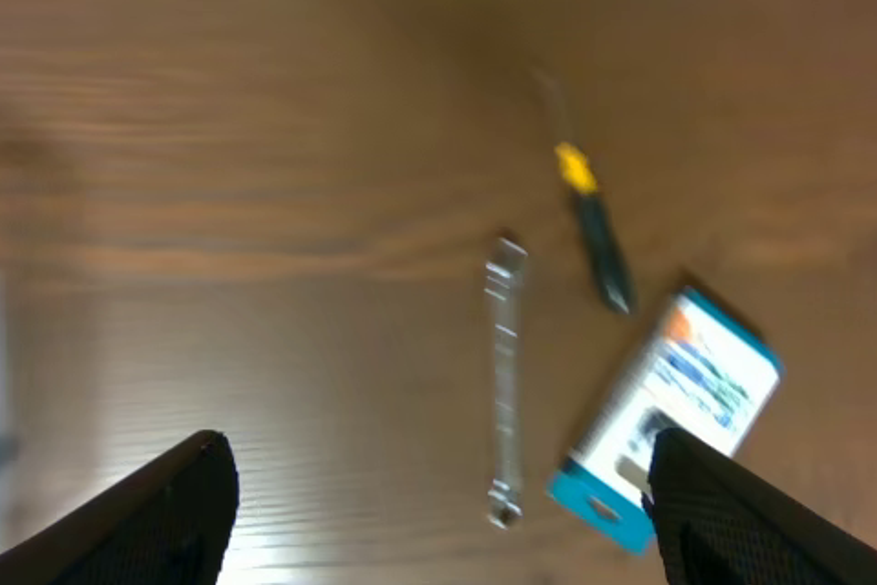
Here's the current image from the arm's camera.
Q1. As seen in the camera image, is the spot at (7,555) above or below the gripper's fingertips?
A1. below

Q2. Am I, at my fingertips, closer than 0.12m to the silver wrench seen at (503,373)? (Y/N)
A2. N

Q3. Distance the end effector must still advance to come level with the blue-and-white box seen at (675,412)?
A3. 0.21m

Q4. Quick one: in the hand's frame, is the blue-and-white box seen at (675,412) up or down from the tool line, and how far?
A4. down 0.15m

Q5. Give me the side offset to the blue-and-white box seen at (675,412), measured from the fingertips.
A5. right 0.14m

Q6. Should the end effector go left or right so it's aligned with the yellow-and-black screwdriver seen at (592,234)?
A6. right

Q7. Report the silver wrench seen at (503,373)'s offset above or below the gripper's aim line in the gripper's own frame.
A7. down 0.14m

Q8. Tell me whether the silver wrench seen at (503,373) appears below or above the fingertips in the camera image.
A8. above

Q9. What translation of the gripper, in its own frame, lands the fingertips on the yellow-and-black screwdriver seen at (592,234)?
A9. right 0.09m; down 0.06m; forward 0.25m

